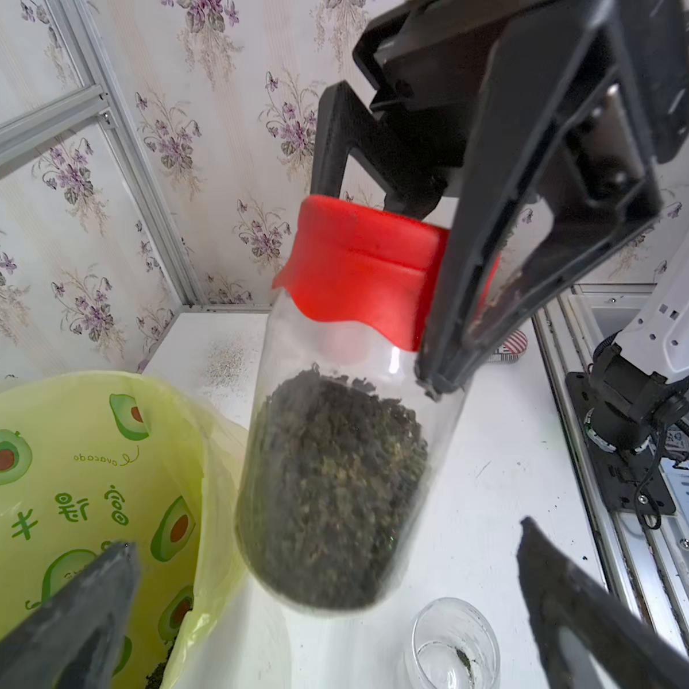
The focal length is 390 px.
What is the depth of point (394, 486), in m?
0.118
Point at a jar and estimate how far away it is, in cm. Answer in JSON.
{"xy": [349, 434], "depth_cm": 11.4}
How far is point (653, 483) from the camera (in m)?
0.458
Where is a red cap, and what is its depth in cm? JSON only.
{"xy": [361, 268], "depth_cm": 10.5}
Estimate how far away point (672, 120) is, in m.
0.098
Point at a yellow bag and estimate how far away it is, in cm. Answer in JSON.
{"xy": [85, 460], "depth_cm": 30.7}
